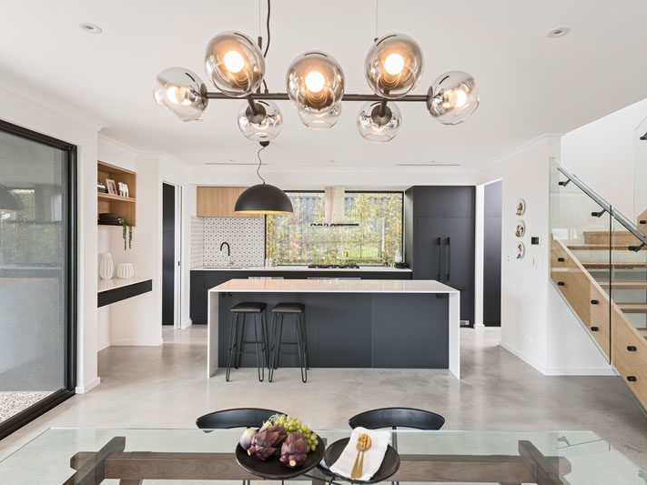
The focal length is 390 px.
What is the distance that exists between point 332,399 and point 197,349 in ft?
8.12

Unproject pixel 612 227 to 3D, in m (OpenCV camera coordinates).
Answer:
(2.61, -0.13, 3.46)

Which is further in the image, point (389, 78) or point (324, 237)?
point (324, 237)

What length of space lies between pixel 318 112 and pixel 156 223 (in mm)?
4836

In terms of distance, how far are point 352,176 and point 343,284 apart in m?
2.62

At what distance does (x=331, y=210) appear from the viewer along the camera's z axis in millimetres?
7303

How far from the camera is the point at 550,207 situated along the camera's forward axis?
4.43 metres

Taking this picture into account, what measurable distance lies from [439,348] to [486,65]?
320 cm

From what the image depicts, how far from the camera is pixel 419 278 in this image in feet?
22.5

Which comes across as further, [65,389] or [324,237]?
[324,237]

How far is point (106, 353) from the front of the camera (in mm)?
5280

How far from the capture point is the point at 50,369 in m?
3.67

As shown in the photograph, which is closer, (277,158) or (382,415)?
(382,415)

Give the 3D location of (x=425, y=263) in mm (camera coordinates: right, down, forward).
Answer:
(1789, 367, 6817)

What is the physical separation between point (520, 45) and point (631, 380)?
2665mm

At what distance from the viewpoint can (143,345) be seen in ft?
18.4

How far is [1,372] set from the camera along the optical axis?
3.13m

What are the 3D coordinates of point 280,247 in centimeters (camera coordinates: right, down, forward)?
(-83, 9, 766)

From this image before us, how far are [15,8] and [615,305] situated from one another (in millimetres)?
4624

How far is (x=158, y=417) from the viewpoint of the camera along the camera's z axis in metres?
3.36

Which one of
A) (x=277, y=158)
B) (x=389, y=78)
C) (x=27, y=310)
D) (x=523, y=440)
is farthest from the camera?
(x=277, y=158)

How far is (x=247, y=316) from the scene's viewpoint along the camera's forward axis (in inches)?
185

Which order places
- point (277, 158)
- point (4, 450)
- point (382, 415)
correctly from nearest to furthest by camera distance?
point (382, 415) → point (4, 450) → point (277, 158)
